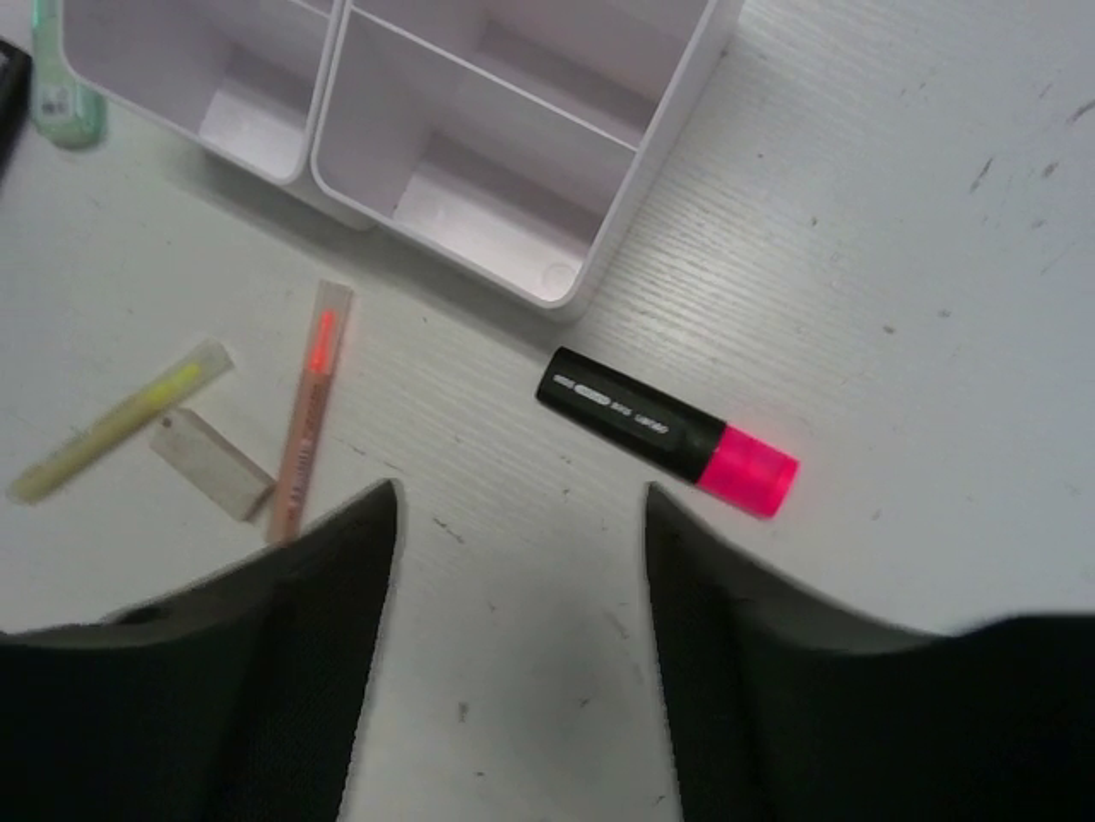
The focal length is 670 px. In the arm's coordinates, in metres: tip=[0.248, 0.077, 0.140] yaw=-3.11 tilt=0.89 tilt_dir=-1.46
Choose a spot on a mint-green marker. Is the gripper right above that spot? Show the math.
Mint-green marker: pixel (65, 110)
Spot straight below the gripper: (562, 460)
Gap right in the image ≈ -0.212 m
Gap up in the image ≈ 0.146 m
Image right, in the arm's axes = (cos(yaw), sin(yaw)) = (cos(-3.11), sin(-3.11)) = (-1.000, -0.032)
Image up, in the arm's axes = (-sin(yaw), cos(yaw)) = (0.032, -1.000)
Move = gap right × image right + gap up × image up = -0.212 × (-1.000, -0.032) + 0.146 × (0.032, -1.000) = (0.217, -0.139) m
Target = tip + move = (0.248, 0.077) + (0.217, -0.139) = (0.465, -0.062) m
Distance to move = √(0.217² + (-0.139)²) = 0.258 m
Lined up (within 0.02 m)? 0.258 ≥ 0.02, so no
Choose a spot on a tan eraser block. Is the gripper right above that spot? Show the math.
Tan eraser block: pixel (183, 437)
Spot straight below the gripper: (562, 460)
Gap right in the image ≈ -0.162 m
Gap up in the image ≈ 0.007 m
Image right, in the arm's axes = (cos(yaw), sin(yaw)) = (cos(-3.11), sin(-3.11)) = (-1.000, -0.032)
Image up, in the arm's axes = (-sin(yaw), cos(yaw)) = (0.032, -1.000)
Move = gap right × image right + gap up × image up = -0.162 × (-1.000, -0.032) + 0.007 × (0.032, -1.000) = (0.162, -0.002) m
Target = tip + move = (0.248, 0.077) + (0.162, -0.002) = (0.410, 0.075) m
Distance to move = √(0.162² + (-0.002)²) = 0.162 m
Lined up (within 0.02 m)? 0.162 ≥ 0.02, so no
